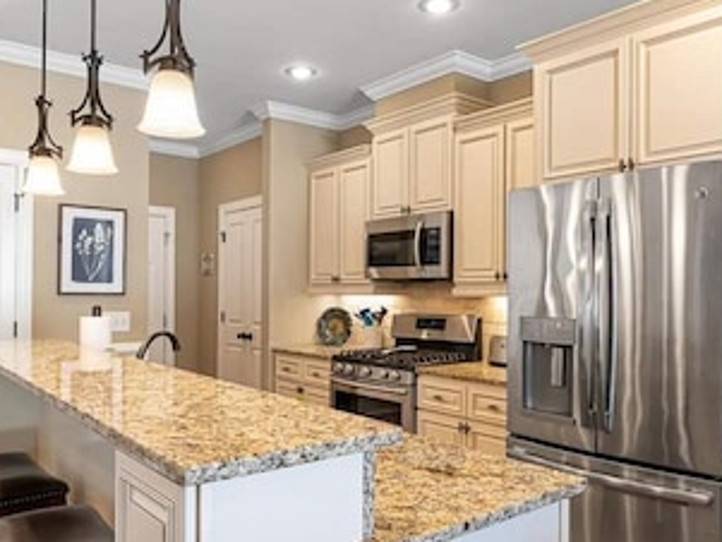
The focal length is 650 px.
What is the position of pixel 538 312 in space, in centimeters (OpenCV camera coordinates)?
(74, 18, 271)

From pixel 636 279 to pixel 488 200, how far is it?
143 centimetres

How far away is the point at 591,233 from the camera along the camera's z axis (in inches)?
100.0

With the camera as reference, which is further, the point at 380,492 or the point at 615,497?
the point at 615,497

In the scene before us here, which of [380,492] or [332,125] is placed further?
[332,125]

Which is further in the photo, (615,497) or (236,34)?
(236,34)

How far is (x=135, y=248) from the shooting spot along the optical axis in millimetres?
4174

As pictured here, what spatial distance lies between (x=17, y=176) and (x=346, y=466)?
3.48m

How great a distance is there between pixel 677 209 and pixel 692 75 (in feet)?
1.72

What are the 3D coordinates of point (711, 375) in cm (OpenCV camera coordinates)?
(119, 36, 221)

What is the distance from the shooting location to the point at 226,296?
5.71 metres

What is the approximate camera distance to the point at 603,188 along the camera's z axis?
251 centimetres

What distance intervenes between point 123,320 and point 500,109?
2.56 metres

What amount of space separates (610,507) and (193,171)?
5.04 meters

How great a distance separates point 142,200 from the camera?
4.24 metres

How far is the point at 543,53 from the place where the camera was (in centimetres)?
291

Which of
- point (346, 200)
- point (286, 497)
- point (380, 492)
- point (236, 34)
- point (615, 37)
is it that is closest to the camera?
point (286, 497)

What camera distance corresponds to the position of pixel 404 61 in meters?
4.07

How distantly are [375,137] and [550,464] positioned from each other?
2625 millimetres

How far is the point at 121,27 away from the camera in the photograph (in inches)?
139

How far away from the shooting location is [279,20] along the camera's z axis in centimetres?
345

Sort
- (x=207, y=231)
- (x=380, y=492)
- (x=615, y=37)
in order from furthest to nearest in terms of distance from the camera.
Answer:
(x=207, y=231), (x=615, y=37), (x=380, y=492)

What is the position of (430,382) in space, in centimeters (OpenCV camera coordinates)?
(38, 61, 351)
